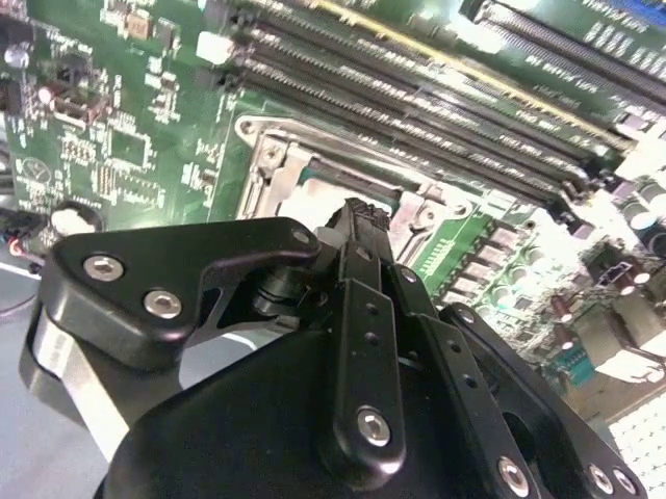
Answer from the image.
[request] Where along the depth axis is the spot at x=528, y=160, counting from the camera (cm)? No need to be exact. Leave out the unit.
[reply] 16
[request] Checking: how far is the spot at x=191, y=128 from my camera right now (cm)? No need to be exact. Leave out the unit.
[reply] 16
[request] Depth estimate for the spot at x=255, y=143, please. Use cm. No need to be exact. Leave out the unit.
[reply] 16
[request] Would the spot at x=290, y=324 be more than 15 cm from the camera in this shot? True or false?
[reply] False
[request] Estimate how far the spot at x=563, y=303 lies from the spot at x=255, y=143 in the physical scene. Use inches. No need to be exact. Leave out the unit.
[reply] 6
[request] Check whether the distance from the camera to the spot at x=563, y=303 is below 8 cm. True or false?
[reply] False
